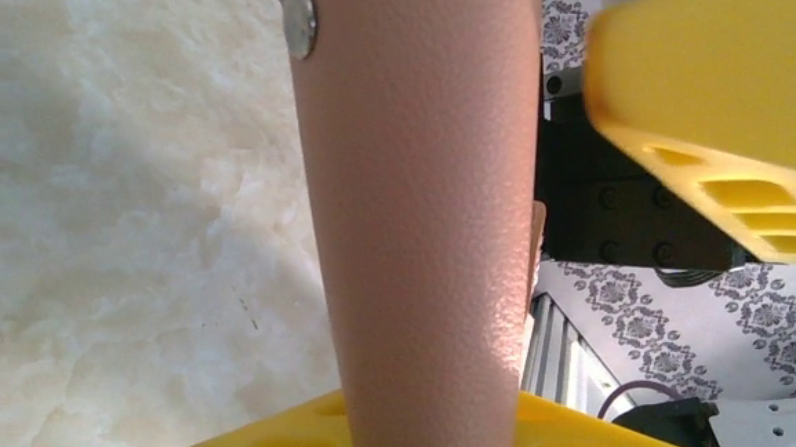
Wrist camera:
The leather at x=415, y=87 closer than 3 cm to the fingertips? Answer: No.
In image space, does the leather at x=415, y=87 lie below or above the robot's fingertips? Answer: Above.
